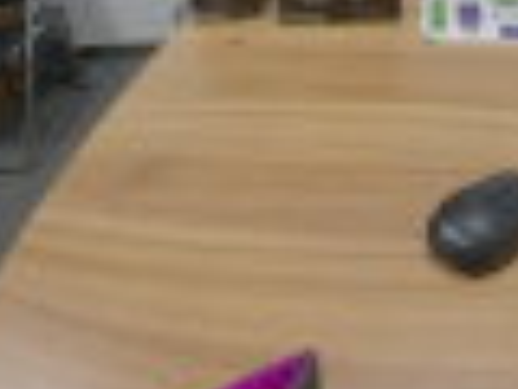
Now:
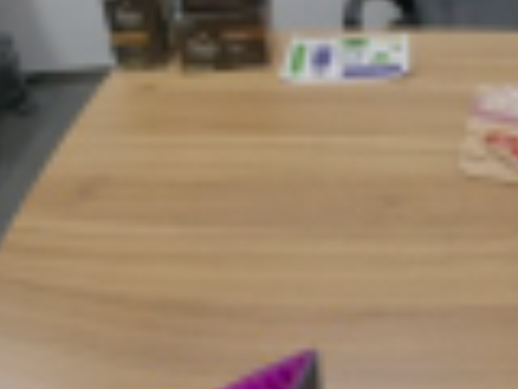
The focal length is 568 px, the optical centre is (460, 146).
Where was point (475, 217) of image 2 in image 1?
out of view
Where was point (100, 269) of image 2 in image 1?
[164, 294]
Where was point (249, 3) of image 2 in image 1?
out of view
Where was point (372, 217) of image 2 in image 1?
out of view
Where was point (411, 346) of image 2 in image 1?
out of view
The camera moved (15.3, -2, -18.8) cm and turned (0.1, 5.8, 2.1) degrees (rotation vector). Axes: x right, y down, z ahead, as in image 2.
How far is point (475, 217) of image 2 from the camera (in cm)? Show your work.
In image 1: out of view, so can't triangulate
Estimated depth ≈ 62.0 cm
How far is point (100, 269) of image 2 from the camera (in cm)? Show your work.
In image 1: (164, 294)
Lens distortion: too large to triangulate
Estimated depth ≈ 51.3 cm
